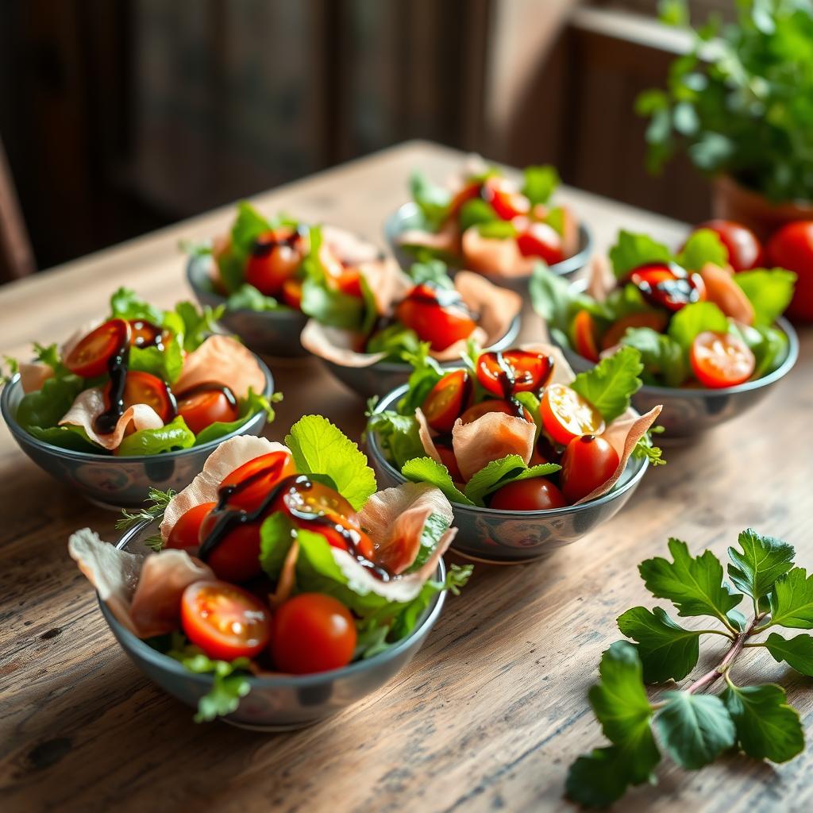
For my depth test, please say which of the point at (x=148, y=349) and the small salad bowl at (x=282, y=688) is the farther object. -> the point at (x=148, y=349)
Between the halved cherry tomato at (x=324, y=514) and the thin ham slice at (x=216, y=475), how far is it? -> 2.6 inches
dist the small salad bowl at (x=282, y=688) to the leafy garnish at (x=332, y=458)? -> 4.0 inches
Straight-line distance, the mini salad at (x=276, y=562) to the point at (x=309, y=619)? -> 1.0 inches
